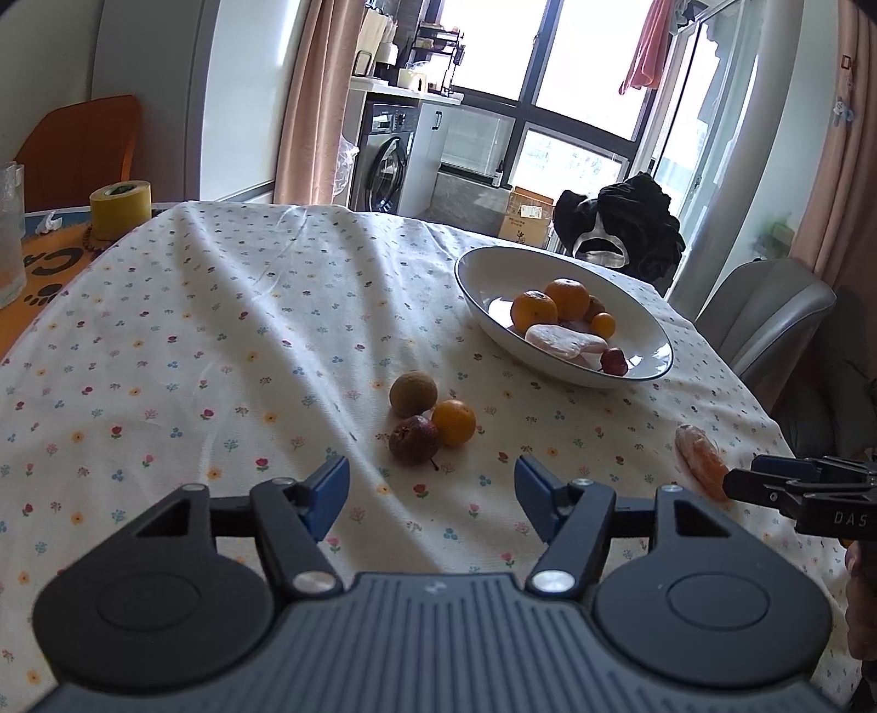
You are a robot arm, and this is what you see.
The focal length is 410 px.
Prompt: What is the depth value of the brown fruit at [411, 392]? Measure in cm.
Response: 23.3 cm

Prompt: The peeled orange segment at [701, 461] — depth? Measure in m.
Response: 0.247 m

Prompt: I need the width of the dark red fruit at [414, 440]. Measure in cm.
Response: 2.7 cm

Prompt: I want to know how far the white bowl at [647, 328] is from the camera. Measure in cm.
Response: 35.8 cm

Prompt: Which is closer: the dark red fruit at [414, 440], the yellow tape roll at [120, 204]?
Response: the dark red fruit

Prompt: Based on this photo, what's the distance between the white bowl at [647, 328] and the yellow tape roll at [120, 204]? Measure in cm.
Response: 57.5 cm

